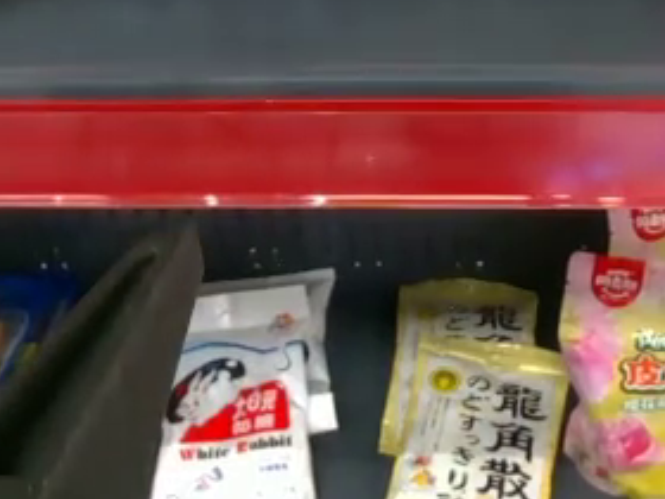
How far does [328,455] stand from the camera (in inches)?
25.85

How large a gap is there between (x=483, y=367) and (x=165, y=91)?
0.45 m

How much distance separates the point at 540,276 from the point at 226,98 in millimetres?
533

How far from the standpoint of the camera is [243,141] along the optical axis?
0.927ft

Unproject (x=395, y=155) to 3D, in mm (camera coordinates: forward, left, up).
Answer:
(278, -22, 33)

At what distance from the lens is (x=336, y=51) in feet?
0.98

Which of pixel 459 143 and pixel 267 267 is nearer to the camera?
pixel 459 143

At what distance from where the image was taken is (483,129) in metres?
0.27

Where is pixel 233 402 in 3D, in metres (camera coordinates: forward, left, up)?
(0.656, 0.080, -0.128)

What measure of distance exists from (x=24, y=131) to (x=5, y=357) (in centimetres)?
49.0

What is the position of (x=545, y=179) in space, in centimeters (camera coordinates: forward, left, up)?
(27.5, -7.6, 2.5)

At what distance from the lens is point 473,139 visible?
27.3cm

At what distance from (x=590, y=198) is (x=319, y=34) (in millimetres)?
123

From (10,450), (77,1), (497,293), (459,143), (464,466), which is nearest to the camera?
(10,450)

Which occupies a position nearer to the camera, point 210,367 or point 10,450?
point 10,450

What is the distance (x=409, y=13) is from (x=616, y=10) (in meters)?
0.08

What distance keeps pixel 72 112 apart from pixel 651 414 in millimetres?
445

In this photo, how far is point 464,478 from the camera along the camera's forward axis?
23.57 inches

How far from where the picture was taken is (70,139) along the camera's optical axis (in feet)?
0.95

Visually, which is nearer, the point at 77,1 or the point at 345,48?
the point at 345,48

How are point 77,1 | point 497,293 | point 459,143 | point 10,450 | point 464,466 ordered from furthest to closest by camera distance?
point 497,293
point 464,466
point 77,1
point 459,143
point 10,450

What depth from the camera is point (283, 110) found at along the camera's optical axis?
0.28 m

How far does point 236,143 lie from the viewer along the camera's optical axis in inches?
11.16
